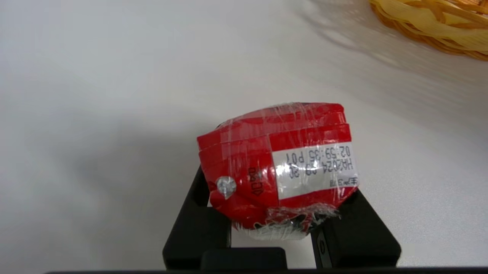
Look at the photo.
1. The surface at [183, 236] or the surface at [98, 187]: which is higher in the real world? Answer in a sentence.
The surface at [183, 236] is higher.
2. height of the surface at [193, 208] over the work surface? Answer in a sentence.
Its height is 7.4 centimetres.
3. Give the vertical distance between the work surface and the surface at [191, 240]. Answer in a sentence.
It's 8.1 centimetres up.
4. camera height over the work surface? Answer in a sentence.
The camera is at 15.5 centimetres.
